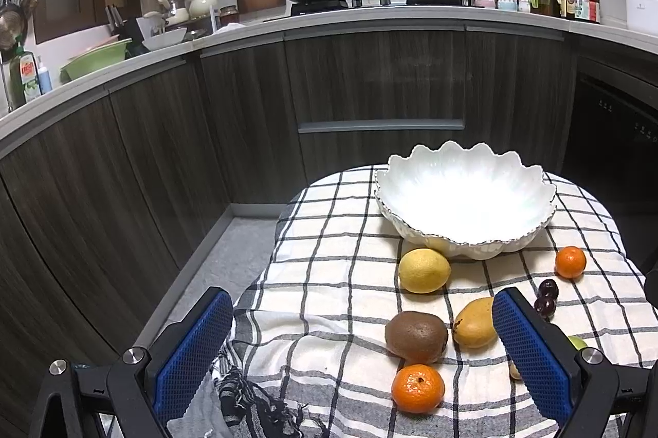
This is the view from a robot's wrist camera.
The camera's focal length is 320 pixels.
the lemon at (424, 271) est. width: 62 millimetres
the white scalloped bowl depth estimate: 519 millimetres
